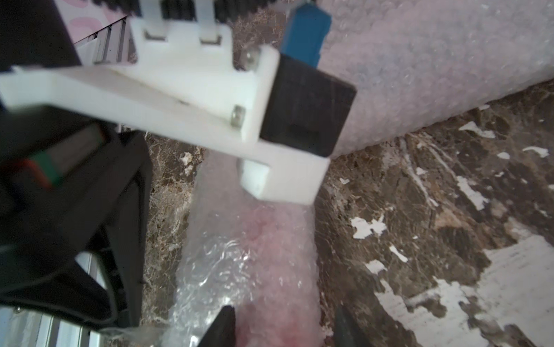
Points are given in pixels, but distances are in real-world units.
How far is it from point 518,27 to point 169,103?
0.637ft

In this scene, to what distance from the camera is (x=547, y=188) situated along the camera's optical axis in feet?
0.443

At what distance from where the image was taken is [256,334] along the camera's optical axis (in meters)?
0.091

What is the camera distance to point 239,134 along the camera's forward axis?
7.4 cm

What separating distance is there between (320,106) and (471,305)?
13.2 cm

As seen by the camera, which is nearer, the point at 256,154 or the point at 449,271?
the point at 256,154

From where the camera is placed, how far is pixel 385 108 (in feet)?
0.486

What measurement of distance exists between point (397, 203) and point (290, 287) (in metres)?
0.095

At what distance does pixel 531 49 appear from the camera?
5.33 inches

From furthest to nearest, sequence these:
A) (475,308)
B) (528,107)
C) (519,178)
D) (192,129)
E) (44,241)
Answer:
(528,107) > (519,178) > (475,308) > (192,129) > (44,241)

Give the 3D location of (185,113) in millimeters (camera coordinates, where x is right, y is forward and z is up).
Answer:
(-27, 70, 16)

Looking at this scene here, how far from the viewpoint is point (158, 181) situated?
0.747 feet

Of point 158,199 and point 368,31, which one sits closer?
point 368,31

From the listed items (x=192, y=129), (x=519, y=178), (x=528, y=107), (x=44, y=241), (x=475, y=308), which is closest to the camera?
(x=44, y=241)

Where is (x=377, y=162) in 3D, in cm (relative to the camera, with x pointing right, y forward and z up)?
(7.6, 17.4, 0.7)

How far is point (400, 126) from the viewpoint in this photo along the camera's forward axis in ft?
0.504

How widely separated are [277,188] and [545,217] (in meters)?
0.162

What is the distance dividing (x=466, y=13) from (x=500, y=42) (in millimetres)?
25

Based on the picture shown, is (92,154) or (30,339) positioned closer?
(92,154)

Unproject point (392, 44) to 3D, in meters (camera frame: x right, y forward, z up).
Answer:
(0.074, 0.150, 0.076)

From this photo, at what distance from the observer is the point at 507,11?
0.138m

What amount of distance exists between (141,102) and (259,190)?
0.042 metres

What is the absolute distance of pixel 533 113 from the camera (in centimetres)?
15.9
